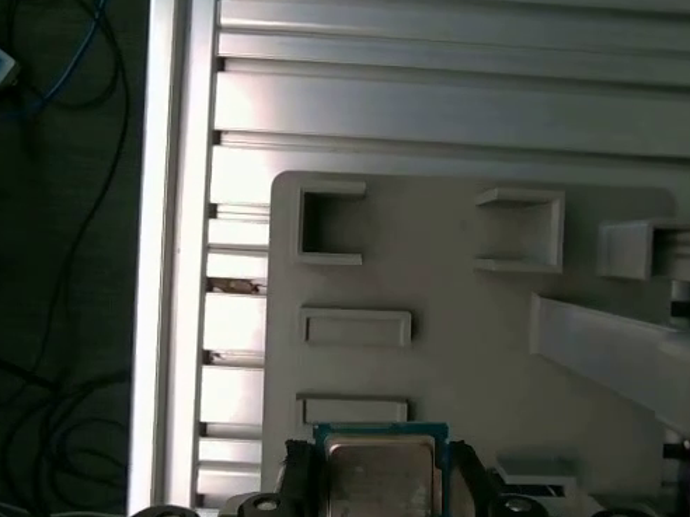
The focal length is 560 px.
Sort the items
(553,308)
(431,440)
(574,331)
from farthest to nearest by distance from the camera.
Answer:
(553,308) > (574,331) > (431,440)

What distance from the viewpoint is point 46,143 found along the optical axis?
43.97 inches

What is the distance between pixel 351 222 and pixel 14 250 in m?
1.073

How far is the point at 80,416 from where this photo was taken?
44.97 inches

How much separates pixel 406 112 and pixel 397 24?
48mm

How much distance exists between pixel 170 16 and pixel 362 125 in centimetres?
11.8

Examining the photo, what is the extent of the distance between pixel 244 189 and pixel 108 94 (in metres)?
0.969

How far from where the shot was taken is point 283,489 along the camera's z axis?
0.123 meters

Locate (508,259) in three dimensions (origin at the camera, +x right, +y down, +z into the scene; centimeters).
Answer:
(8.0, 0.1, 27.3)

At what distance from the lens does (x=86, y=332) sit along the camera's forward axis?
1.134 metres

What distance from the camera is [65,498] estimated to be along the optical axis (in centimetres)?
115.2

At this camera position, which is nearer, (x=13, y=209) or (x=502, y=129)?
(x=502, y=129)

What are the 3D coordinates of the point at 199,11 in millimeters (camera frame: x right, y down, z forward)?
(-78, -133, 295)

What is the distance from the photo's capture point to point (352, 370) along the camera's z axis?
0.969 feet

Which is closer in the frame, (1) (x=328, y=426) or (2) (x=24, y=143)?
(1) (x=328, y=426)

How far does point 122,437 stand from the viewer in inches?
45.09

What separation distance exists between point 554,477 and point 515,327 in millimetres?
77

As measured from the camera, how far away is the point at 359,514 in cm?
15.2

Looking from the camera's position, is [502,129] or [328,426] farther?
[502,129]

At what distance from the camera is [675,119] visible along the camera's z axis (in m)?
0.303

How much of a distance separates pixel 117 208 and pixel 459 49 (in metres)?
0.980

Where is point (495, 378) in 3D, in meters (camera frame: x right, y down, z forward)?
(0.081, 0.065, 0.299)

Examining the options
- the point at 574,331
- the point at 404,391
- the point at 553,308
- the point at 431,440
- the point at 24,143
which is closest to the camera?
the point at 431,440
